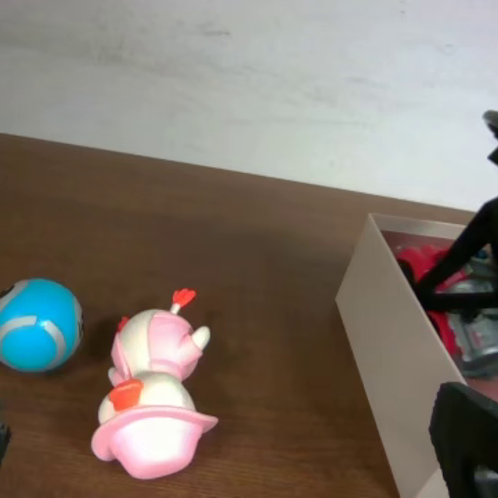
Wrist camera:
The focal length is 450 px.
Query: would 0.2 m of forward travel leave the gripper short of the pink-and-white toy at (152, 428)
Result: No
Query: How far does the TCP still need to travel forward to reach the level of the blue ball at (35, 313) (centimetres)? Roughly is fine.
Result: 15 cm more.
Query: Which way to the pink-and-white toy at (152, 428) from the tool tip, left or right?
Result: Confirmed: left.
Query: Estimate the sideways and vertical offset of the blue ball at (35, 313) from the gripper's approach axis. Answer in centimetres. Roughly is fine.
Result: The in-plane displacement from the gripper axis to the blue ball at (35, 313) amounts to 11 cm to the left and 8 cm down.
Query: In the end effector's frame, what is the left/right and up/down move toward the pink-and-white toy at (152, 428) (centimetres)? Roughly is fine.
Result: Shift 3 cm to the left and 11 cm down.
